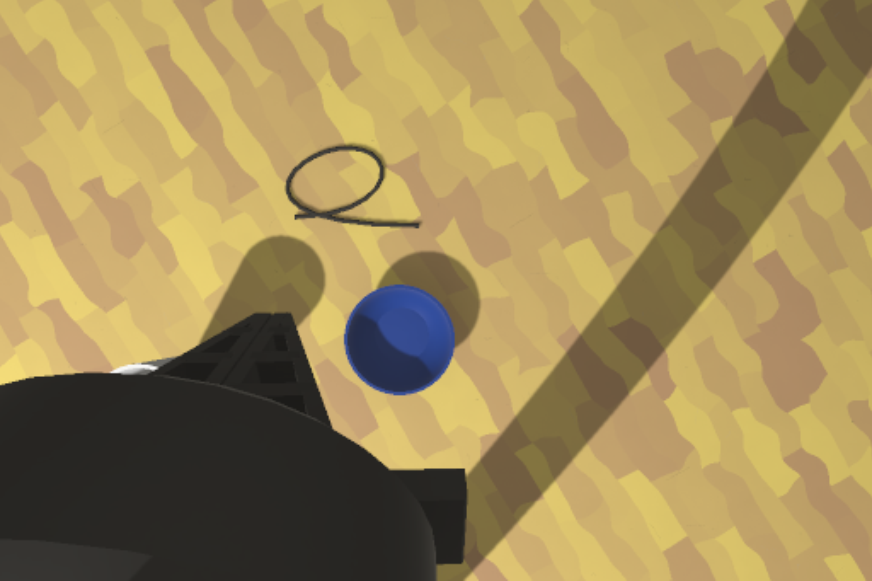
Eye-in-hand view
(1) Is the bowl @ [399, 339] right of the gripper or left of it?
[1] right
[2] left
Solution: [1]
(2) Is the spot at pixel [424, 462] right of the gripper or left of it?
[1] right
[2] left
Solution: [1]
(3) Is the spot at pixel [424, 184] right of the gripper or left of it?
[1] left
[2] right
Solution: [2]
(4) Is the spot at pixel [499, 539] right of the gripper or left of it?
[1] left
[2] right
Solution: [2]
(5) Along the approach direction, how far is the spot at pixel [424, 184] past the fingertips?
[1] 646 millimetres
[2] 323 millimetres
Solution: [2]
